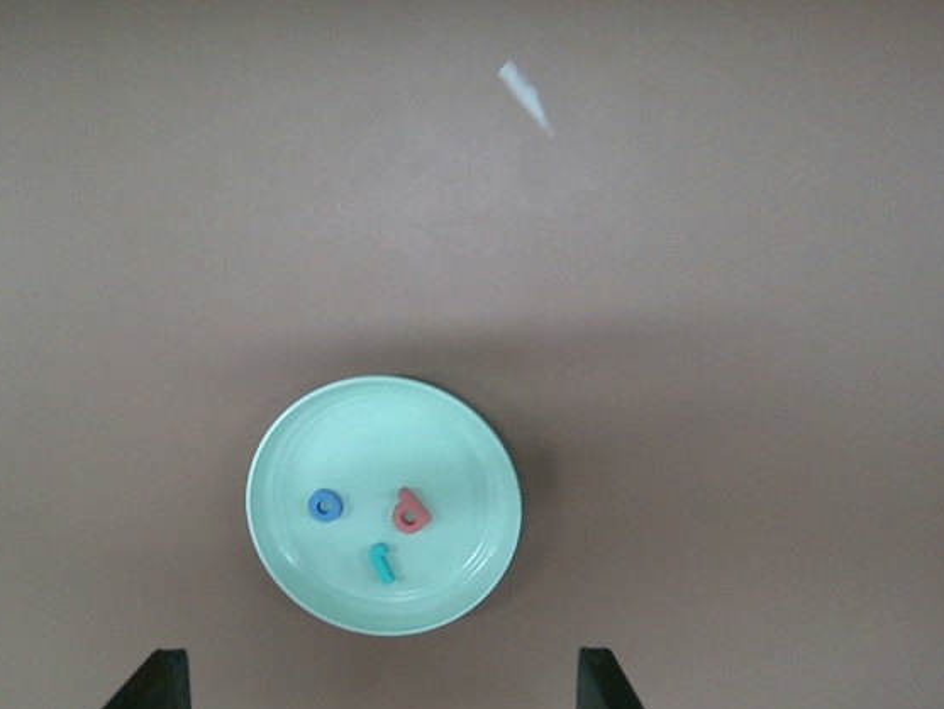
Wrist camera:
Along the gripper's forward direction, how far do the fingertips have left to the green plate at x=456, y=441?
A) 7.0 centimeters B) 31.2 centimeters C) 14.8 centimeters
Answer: B
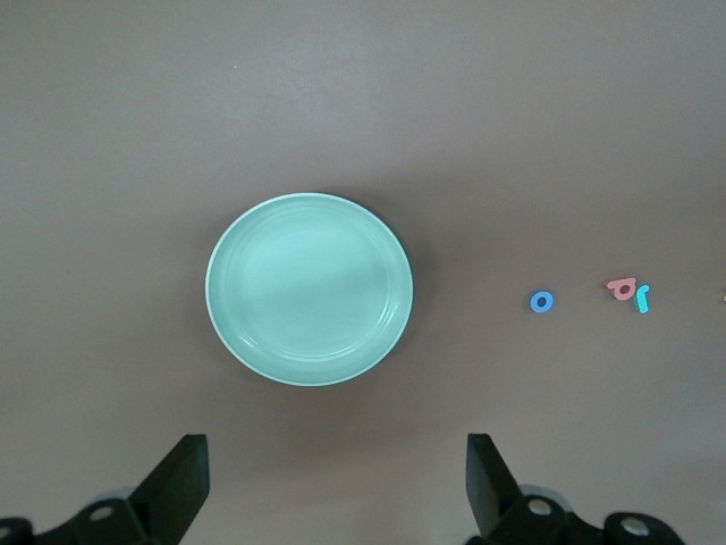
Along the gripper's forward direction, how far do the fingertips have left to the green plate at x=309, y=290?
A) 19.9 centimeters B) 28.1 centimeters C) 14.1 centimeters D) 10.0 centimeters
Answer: B
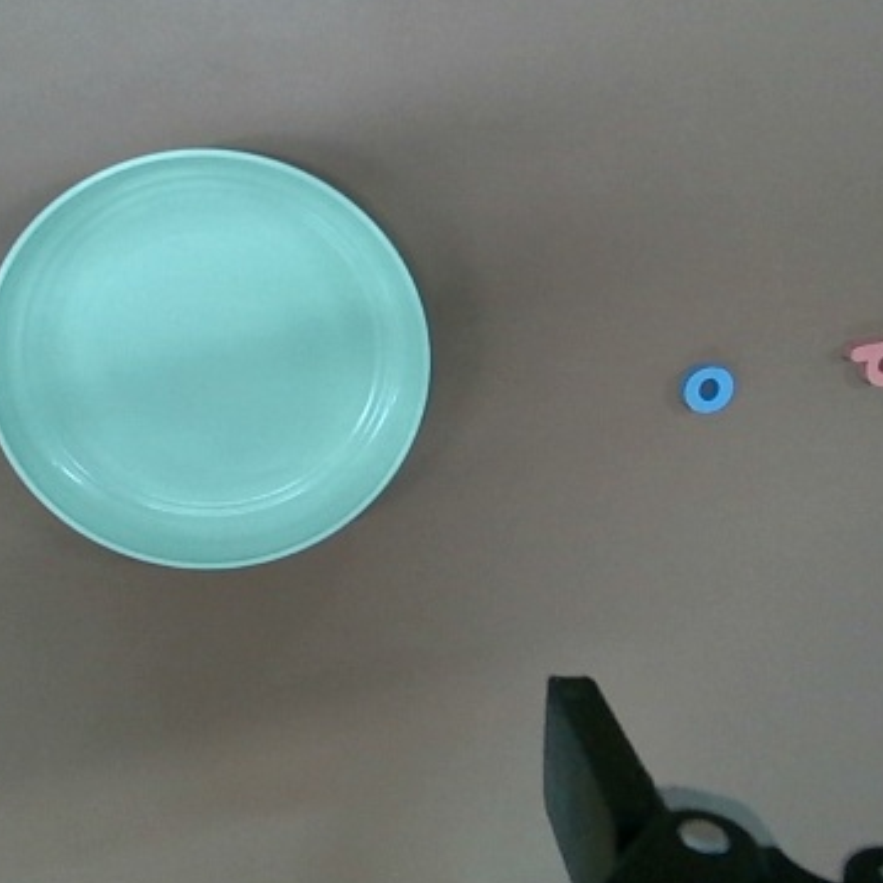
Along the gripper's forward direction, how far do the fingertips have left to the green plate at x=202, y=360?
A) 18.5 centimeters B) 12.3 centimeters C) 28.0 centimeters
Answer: C
